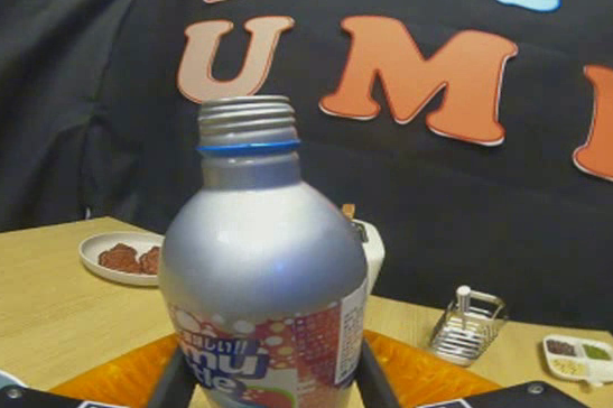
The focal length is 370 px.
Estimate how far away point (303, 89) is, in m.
0.728
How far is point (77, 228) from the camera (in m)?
0.722
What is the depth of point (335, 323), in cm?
10.2
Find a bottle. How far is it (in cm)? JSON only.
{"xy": [262, 258], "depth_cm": 9.4}
